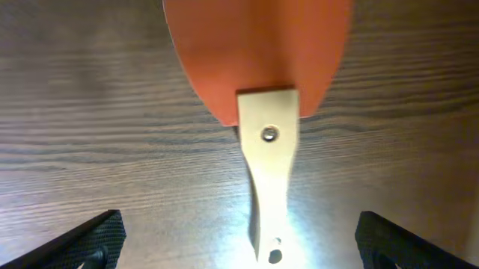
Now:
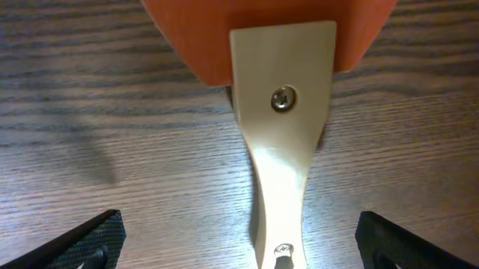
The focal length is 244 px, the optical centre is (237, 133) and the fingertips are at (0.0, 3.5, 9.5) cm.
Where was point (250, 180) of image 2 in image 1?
[251, 192]
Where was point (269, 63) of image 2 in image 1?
[260, 113]
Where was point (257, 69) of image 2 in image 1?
[253, 116]
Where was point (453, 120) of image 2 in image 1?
[391, 148]
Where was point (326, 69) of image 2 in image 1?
[294, 116]
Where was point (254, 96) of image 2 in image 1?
[252, 131]
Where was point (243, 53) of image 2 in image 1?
[245, 107]
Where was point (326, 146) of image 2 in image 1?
[301, 166]
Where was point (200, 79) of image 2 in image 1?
[220, 121]
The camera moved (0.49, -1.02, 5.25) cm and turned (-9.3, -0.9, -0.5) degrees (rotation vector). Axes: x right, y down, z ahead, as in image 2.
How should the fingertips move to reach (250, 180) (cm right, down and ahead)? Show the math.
Same point in image 1: (251, 192)
Lens distortion: small
Corrected for the turn = (251, 192) rotated by (9.3, 0.9, 0.5) degrees = (254, 151)
Parallax in y = 151 - 180 = -29 px
Pixels from centre = 151 - 133 = 18 px
Depth = (focal length * move down - pixels from centre * move ahead) / parallax = (244 * (-1.02) - 18 * 5.25) / (-29) = (-248.88 - 94.5) / (-29) = -343.38 / (-29) = 11.8 cm
Right of the camera = (x - centre x) * depth / focal length = (250 - 237) * 11.8 / 244 = 0.6 cm
Down from the camera = (y - centre y) * depth / focal length = (180 - 133) * 11.8 / 244 = 2.3 cm
From the fingertips = (right, down, depth) - fingertips = (0.6, 2.3, 11.8) - (0.0, 3.5, 9.5) = (0.6, -1.2, 2.3) cm
Between the fingers? no
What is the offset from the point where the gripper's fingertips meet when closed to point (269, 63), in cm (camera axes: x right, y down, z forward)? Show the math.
Same point in image 1: (260, 113)
Lens distortion: small
Corrected for the turn = (260, 113) rotated by (9.3, 0.9, 0.5) degrees = (265, 72)
Parallax in y = 72 - 63 = 9 px, too small to triangulate
Depth by eye: about 7.9 cm
Right of the camera = (x - centre x) * depth / focal length = (269 - 237) * 7.9 / 244 = 1.0 cm
Down from the camera = (y - centre y) * depth / focal length = (63 - 133) * 7.9 / 244 = -2.3 cm
From the fingertips = (right, down, depth) - fingertips = (1.0, -2.3, 7.9) - (0.0, 3.5, 9.5) = (1.0, -5.8, -1.6) cm
Between the fingers? no
